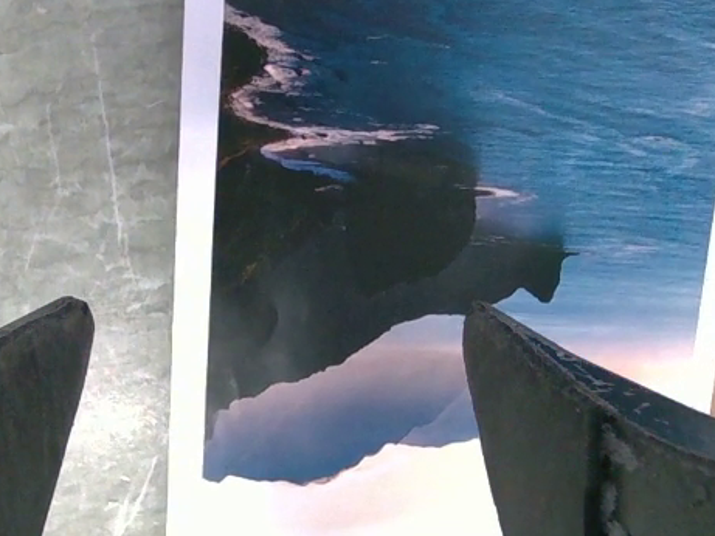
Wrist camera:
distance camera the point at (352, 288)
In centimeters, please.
31.9 cm
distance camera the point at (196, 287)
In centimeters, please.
29.7 cm
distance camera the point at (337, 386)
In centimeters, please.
32.7 cm
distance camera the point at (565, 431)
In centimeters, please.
9.6 cm
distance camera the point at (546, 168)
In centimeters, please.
33.8 cm
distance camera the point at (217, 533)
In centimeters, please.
32.3 cm
